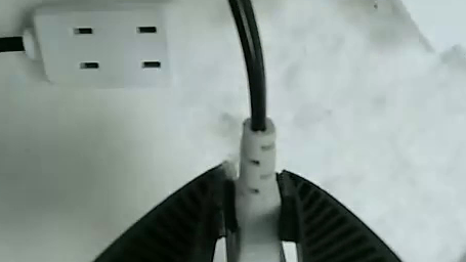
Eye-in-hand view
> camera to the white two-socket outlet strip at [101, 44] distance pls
Its depth is about 6.4 in.
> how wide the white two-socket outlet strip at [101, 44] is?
roughly 1.1 in
